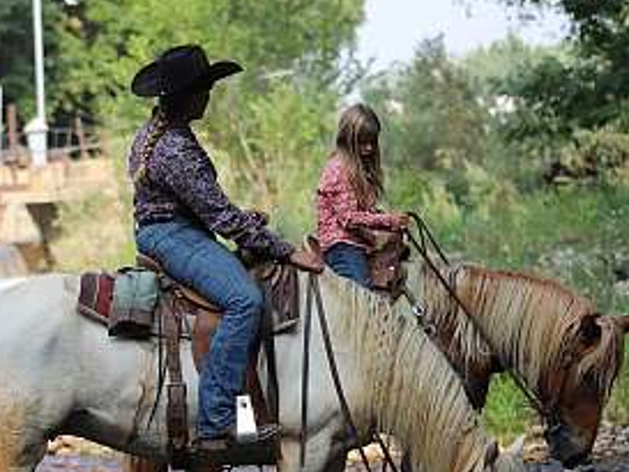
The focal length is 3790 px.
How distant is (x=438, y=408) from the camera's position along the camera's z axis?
52.2 ft

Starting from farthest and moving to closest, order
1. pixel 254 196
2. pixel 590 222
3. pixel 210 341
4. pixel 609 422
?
pixel 254 196 > pixel 590 222 > pixel 609 422 > pixel 210 341

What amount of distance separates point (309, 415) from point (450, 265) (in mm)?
2492

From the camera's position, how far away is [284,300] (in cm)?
1611

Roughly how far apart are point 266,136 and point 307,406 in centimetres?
4020

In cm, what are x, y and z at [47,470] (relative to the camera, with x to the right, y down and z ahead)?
(-189, 167, 2685)

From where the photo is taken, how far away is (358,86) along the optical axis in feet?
238

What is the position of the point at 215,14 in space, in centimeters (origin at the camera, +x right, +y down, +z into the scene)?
(-207, -462, 7925)

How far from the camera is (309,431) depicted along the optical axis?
16.1 m

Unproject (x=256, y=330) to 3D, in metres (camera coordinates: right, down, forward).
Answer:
(-0.24, 0.39, 15.84)

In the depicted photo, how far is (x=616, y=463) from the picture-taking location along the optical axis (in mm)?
24852

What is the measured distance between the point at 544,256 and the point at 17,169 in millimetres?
40768

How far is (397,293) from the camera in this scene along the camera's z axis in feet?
58.6

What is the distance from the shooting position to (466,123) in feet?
206

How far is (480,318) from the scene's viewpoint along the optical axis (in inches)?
698

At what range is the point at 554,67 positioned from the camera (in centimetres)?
5008

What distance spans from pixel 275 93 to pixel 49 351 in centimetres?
4552

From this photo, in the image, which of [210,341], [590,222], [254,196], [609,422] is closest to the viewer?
[210,341]

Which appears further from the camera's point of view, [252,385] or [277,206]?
[277,206]

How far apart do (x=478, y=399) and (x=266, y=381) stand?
2343 mm

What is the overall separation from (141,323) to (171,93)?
99 centimetres

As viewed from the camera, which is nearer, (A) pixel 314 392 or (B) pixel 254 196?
(A) pixel 314 392

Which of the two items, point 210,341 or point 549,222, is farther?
point 549,222
